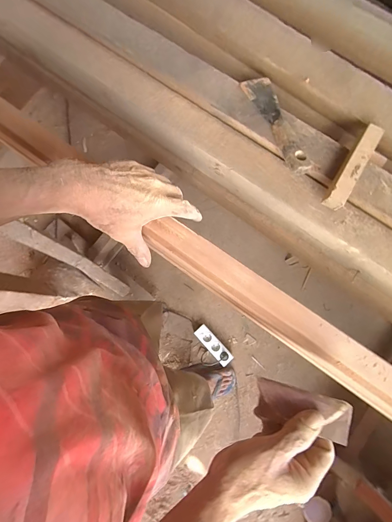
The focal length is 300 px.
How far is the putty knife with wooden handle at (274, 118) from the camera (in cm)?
40.5
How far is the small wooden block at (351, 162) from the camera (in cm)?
38.9
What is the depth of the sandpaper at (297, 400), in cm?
32.1
